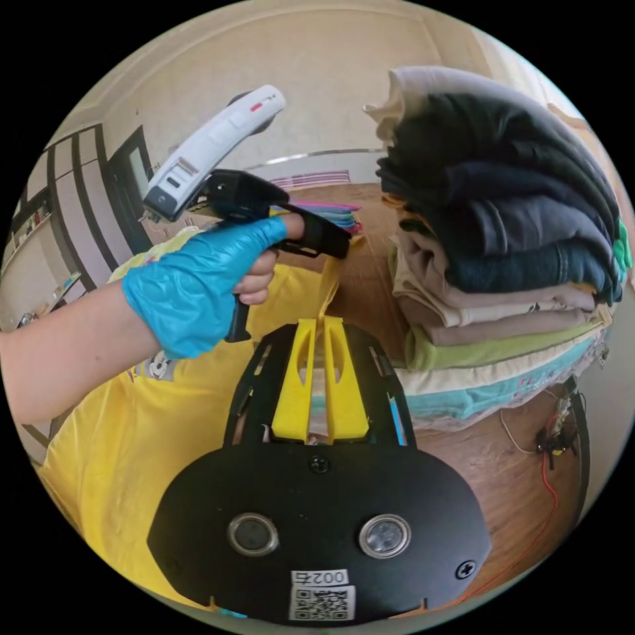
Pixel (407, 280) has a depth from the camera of 0.291 meters.
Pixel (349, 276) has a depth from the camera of 0.433 meters.
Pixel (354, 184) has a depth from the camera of 1.855 meters.
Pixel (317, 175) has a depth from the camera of 1.887 meters.
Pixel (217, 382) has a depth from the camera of 0.251 meters.
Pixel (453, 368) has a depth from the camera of 0.250 meters.
